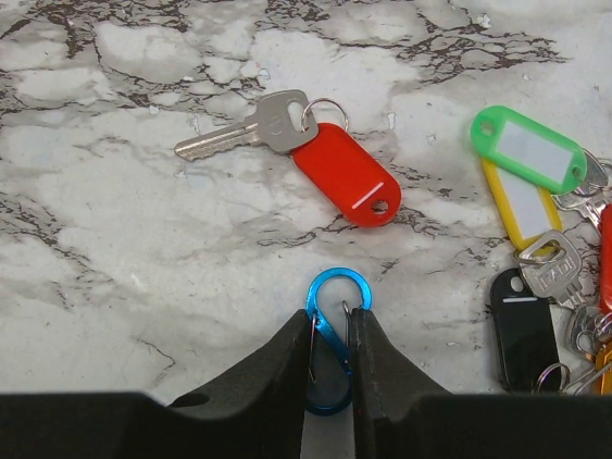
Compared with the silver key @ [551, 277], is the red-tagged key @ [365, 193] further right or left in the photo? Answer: left
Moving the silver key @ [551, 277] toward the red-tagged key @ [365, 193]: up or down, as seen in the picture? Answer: up
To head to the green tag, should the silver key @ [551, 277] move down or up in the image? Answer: up
